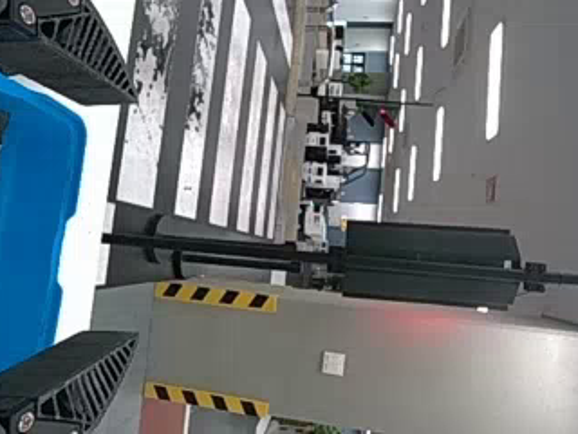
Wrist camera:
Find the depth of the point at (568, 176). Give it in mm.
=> about 2806 mm
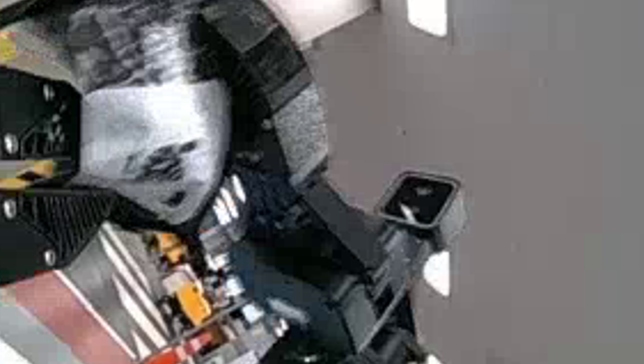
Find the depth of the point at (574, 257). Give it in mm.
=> about 2612 mm
